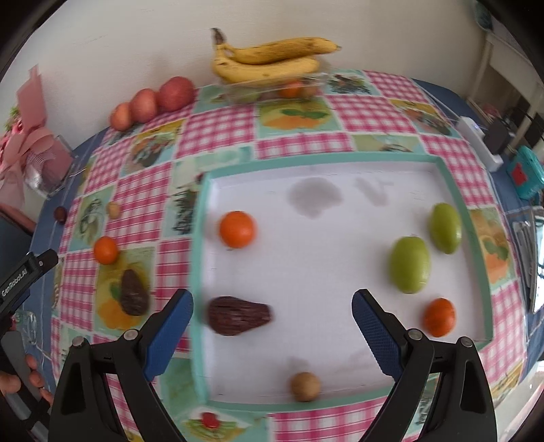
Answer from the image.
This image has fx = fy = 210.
Which of the two, pixel (353, 266) or pixel (150, 179), is further from the camera?
Answer:
Looks like pixel (150, 179).
Which of the two, pixel (305, 403) or pixel (399, 129), is further from the camera?
Answer:
Looks like pixel (399, 129).
Which of the two, pixel (285, 346) or pixel (250, 194), is further from the camera?
Answer:
Looks like pixel (250, 194).
Camera-to-pixel (170, 170) range? Answer in m.
Answer:
The depth is 0.264 m.
how far between pixel (150, 179) and pixel (285, 346)
Answer in m.
Answer:
Around 0.284 m.
How much is the distance from pixel (353, 266) to pixel (305, 403)? Answer in m.
Answer:
Looks like 0.130 m.
